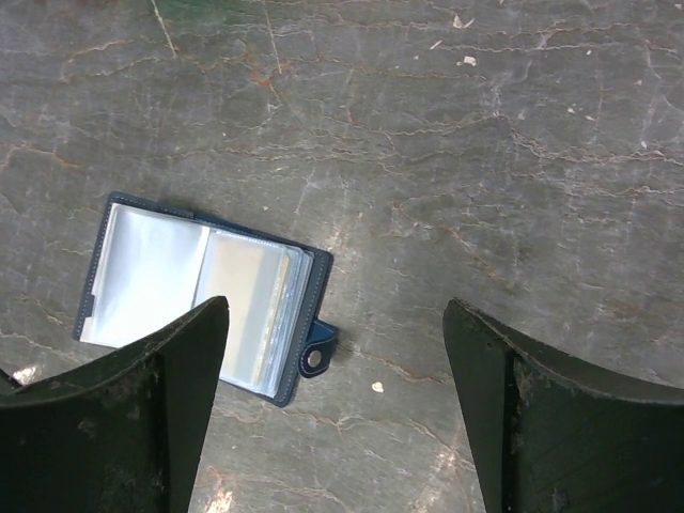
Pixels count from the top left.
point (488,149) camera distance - 24 cm.
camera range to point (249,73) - 29 cm.
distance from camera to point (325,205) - 27 cm.
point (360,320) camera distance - 26 cm.
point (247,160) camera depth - 29 cm.
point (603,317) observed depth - 22 cm.
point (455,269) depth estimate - 24 cm.
